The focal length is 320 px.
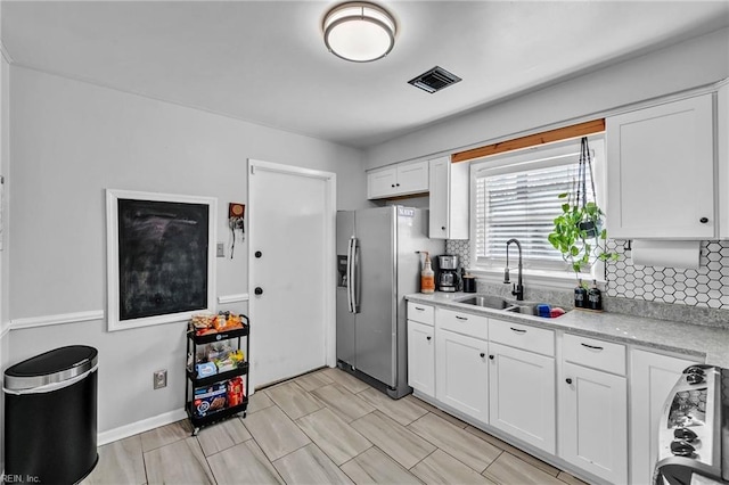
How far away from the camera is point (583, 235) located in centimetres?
227

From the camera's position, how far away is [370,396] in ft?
9.53

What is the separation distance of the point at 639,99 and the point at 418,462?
2.64m

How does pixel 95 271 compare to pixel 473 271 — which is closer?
pixel 95 271

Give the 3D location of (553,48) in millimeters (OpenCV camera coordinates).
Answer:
(1078, -1111, 1821)

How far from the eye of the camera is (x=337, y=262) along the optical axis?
3.55 metres

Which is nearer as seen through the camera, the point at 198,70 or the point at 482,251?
the point at 198,70

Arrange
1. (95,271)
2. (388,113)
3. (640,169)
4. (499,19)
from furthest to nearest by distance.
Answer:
(388,113) > (95,271) > (640,169) > (499,19)

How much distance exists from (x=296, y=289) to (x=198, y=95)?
1947mm

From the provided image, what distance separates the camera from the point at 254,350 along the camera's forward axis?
3041 mm

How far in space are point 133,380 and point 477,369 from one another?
256 cm

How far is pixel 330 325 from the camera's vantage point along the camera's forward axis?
140 inches

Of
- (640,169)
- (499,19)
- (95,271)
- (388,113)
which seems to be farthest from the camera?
(388,113)

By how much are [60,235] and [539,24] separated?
312 cm

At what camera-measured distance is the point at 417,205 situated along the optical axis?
3594 millimetres

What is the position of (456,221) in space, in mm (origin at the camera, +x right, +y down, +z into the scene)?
(874, -201, 3035)

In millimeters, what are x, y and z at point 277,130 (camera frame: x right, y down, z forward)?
(-858, -1105, 3137)

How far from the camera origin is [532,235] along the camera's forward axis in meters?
2.75

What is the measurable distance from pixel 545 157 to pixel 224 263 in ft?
9.37

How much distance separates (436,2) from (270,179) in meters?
2.18

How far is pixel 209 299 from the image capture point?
8.84 ft

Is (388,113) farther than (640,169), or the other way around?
(388,113)

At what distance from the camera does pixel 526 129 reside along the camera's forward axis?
2453 millimetres
